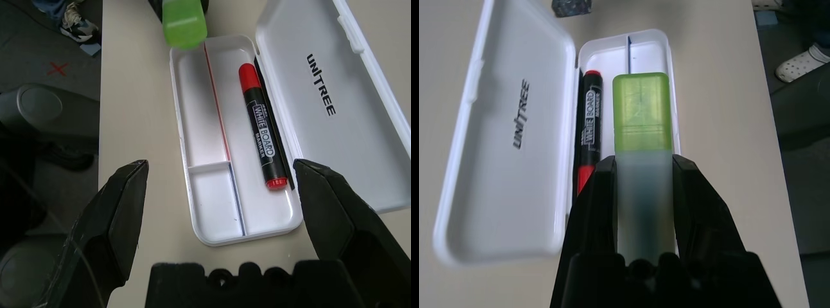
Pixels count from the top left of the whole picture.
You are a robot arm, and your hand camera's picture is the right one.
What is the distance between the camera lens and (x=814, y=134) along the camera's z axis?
13.70 inches

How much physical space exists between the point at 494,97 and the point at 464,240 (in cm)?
8.7

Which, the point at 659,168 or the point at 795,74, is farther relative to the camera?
the point at 795,74

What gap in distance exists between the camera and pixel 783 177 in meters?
0.180

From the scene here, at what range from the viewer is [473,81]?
0.145 metres

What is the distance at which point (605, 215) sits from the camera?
8.4 cm

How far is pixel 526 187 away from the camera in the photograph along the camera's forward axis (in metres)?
0.174

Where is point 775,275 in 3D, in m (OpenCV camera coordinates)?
(0.098, 0.079, 0.162)

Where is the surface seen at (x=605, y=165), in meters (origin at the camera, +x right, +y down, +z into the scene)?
(-0.008, 0.005, 0.114)

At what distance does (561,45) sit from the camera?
233 millimetres

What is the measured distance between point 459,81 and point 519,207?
0.192m

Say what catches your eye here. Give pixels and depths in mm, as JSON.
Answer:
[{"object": "pale green-and-white highlighter", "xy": [641, 109], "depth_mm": 115}, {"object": "marker", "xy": [589, 122], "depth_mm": 213}]

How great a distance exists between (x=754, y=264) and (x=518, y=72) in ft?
0.606

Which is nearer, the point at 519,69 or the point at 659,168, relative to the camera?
the point at 659,168

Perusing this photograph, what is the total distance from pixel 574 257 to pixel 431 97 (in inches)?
11.79

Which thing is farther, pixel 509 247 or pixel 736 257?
pixel 509 247

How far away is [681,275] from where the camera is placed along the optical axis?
6.1cm

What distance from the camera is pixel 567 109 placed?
222 mm
